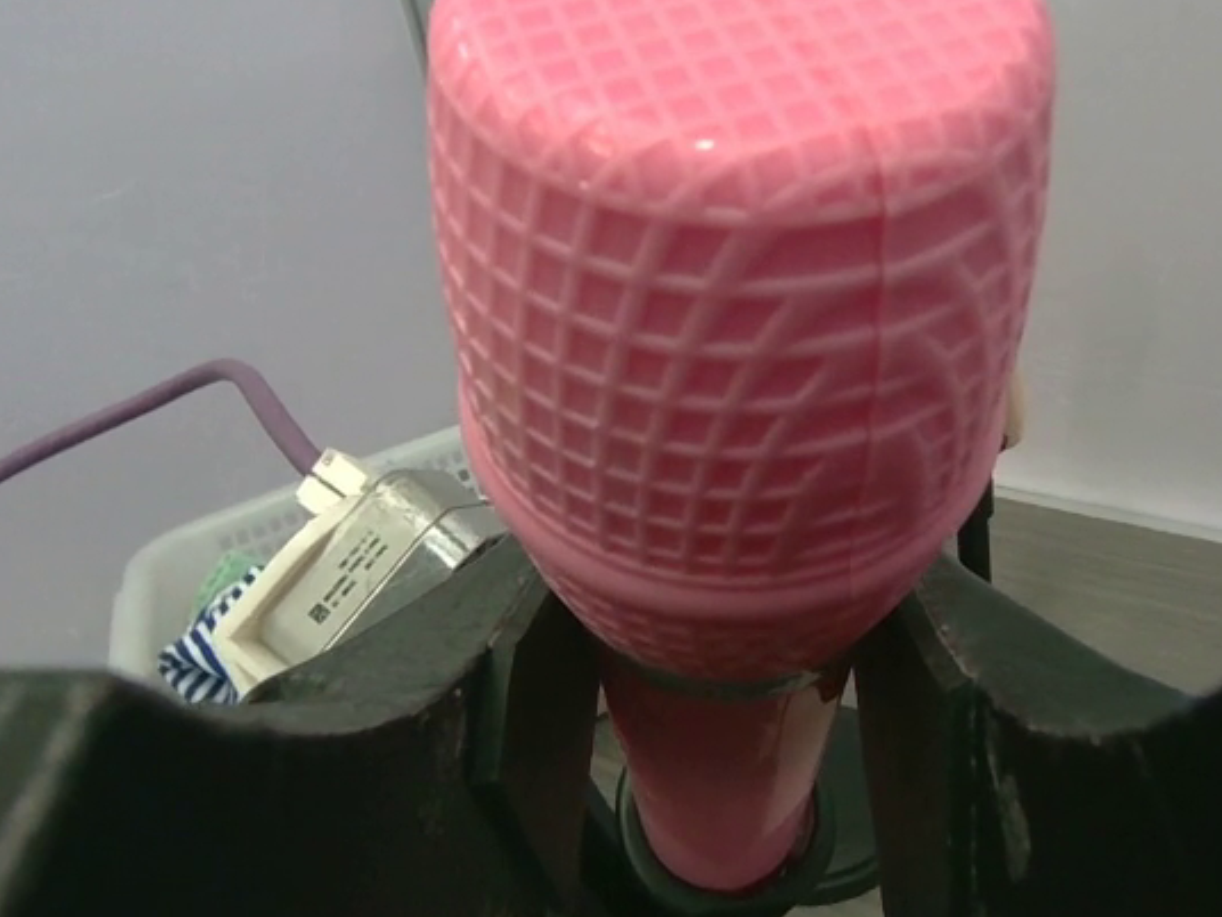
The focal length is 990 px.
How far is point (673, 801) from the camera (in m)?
0.121
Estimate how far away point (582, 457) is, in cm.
7.4
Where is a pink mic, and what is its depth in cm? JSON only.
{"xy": [742, 39], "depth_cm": 6.3}
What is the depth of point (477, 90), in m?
0.061
